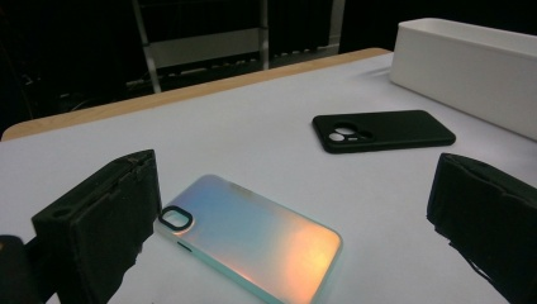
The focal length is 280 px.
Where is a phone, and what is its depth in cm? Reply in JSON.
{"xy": [375, 131], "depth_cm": 33.7}
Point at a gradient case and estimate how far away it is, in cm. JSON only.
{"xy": [271, 248], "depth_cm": 21.4}
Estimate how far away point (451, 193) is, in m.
0.081
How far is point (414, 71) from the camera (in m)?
0.436
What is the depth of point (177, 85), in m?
2.020
